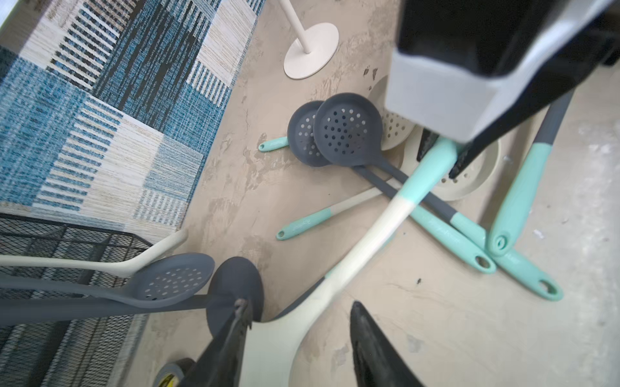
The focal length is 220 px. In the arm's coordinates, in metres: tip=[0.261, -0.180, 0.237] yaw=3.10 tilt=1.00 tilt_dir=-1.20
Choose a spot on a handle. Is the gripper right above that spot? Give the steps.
Handle: pixel (294, 229)
Where the gripper would land: (396, 295)
Gap right in the image ~ -0.140 m
Gap up in the image ~ 0.093 m
Image right, in the arm's axes = (cos(yaw), sin(yaw)) = (cos(3.10), sin(3.10)) = (-0.999, 0.042)
Image up, in the arm's axes = (-sin(yaw), cos(yaw)) = (-0.042, -0.999)
Move = gap right * image right + gap up * image up = -0.140 * (-0.999, 0.042) + 0.093 * (-0.042, -0.999) = (0.136, -0.099) m
New position = tip + move = (0.261, -0.180) + (0.136, -0.099) = (0.397, -0.279) m
Distance to move = sqrt(0.136**2 + (-0.099)**2) = 0.168 m
Lined up (within 0.02 m)? 0.168 >= 0.02, so no
